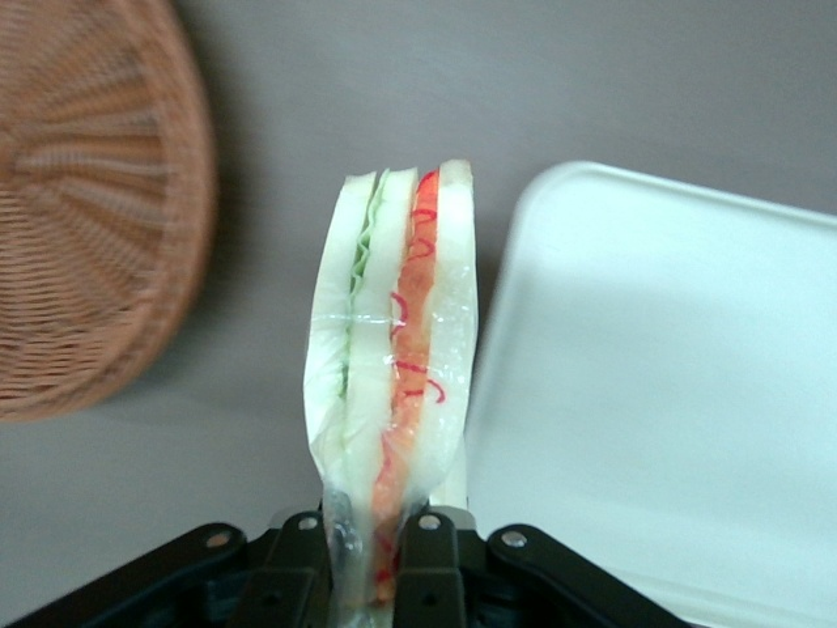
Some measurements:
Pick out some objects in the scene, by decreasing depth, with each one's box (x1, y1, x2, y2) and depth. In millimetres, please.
1. white plastic tray: [467, 164, 837, 628]; 303 mm
2. brown wicker basket: [0, 0, 214, 421]; 278 mm

